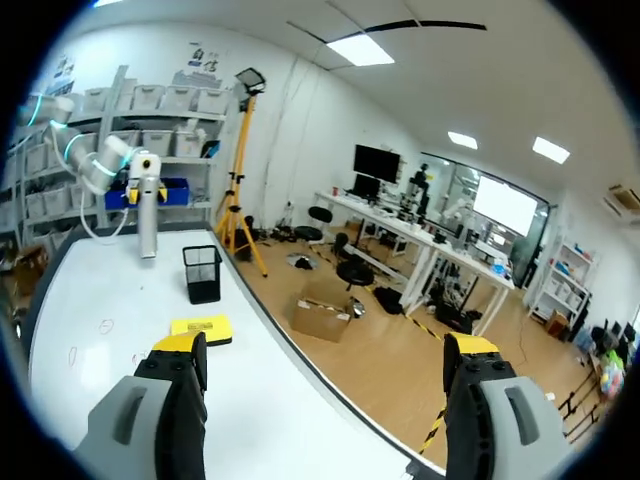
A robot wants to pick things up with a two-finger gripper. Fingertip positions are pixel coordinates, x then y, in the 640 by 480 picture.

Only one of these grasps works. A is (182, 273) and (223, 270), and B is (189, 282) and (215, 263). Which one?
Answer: A

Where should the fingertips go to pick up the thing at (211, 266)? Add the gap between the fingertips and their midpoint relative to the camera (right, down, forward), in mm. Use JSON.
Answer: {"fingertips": [[182, 273], [223, 269]], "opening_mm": 90, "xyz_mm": [-244, 54, 369]}

